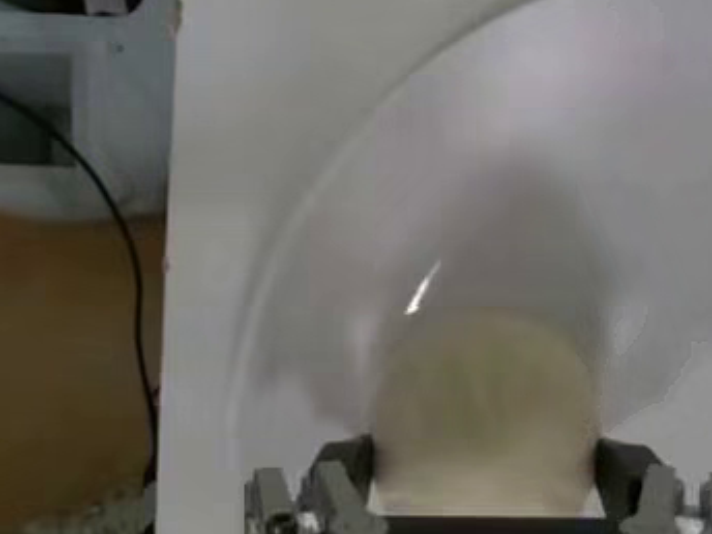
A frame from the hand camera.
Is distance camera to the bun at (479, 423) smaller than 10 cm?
No.
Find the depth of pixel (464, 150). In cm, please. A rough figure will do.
23 cm.
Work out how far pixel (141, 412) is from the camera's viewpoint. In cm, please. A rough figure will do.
106 cm.
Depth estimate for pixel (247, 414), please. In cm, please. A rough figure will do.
23 cm.
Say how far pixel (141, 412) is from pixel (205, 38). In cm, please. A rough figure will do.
89 cm.
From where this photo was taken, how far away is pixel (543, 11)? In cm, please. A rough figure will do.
22 cm.
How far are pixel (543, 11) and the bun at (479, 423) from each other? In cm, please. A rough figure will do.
14 cm.
